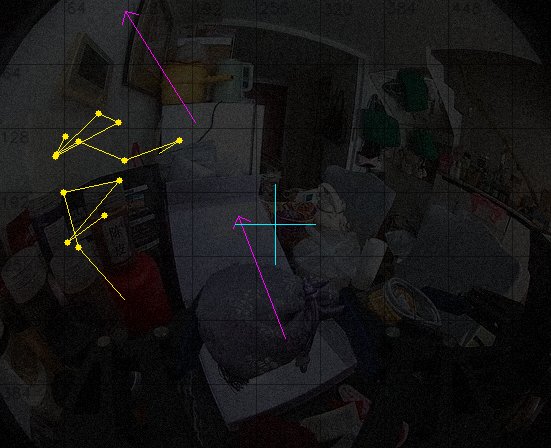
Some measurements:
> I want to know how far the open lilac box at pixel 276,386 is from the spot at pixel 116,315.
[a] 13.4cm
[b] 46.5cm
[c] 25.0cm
[c] 25.0cm
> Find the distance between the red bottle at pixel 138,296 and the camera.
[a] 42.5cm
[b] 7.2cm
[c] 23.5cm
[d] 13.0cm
[c] 23.5cm
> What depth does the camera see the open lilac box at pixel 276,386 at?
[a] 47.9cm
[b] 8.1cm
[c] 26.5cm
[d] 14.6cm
[c] 26.5cm
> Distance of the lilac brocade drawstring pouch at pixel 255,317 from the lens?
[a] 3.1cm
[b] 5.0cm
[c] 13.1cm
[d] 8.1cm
[d] 8.1cm
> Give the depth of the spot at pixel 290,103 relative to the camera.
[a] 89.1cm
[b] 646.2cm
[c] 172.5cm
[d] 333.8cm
[d] 333.8cm
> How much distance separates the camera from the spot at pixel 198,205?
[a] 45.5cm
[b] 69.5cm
[a] 45.5cm
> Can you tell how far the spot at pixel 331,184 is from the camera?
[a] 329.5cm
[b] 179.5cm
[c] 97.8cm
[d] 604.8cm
[c] 97.8cm
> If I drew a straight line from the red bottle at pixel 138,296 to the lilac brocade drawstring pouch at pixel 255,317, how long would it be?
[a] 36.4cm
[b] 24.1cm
[b] 24.1cm
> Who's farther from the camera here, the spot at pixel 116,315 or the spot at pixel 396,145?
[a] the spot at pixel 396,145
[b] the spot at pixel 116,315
[a] the spot at pixel 396,145
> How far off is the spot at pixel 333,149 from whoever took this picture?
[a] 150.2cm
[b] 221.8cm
[b] 221.8cm
